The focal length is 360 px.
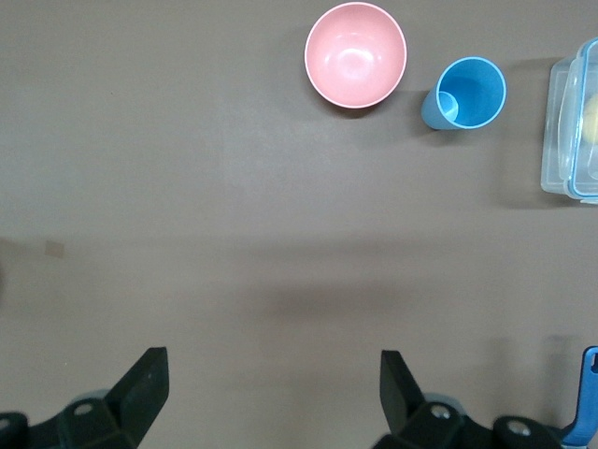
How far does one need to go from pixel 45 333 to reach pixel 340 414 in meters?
0.504

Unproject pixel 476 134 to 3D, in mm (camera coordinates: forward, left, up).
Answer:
(536, -262, 137)

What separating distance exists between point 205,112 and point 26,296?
0.418 metres

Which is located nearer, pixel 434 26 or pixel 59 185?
pixel 434 26

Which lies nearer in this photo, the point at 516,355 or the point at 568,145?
the point at 568,145

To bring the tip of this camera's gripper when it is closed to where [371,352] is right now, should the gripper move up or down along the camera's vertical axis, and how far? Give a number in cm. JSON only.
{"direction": "down", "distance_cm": 14.3}

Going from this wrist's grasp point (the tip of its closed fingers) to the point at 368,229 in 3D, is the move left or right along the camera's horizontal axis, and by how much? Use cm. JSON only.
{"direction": "right", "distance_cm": 11.4}

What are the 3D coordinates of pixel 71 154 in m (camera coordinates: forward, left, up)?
(0.554, 0.355, 0.110)

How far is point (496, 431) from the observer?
0.320ft

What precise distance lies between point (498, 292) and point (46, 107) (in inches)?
29.70

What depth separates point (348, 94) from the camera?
51.9 cm

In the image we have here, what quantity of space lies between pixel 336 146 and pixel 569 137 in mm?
314

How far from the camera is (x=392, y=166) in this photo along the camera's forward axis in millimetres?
544

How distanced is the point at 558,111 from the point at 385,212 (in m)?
0.282

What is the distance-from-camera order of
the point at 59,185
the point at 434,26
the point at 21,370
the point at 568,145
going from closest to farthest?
the point at 568,145 → the point at 434,26 → the point at 59,185 → the point at 21,370

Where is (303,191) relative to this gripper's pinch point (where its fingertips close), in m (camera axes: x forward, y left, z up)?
(0.388, -0.014, 0.112)

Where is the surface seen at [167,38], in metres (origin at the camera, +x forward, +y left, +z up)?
(0.531, 0.198, 0.277)

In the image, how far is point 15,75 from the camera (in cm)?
54.2

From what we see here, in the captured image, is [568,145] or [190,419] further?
[190,419]

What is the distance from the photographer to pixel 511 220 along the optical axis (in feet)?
1.802

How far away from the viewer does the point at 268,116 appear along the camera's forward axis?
541mm

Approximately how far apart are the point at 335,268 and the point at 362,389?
0.206 metres

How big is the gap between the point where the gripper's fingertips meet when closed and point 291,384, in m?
0.469

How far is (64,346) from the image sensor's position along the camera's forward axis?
1.938 ft

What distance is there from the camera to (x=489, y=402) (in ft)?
1.917

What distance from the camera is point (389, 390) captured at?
13.2 cm

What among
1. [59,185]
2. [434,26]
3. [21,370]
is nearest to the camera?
[434,26]
